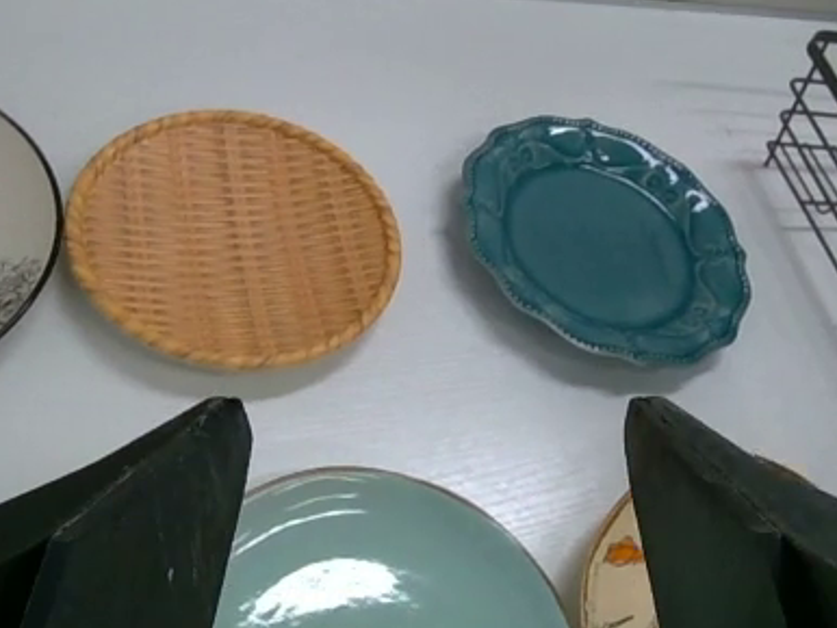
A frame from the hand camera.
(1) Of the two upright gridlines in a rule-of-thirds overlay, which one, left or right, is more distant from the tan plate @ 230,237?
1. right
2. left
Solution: 1
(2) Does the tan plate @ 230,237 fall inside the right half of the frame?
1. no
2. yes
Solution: 1
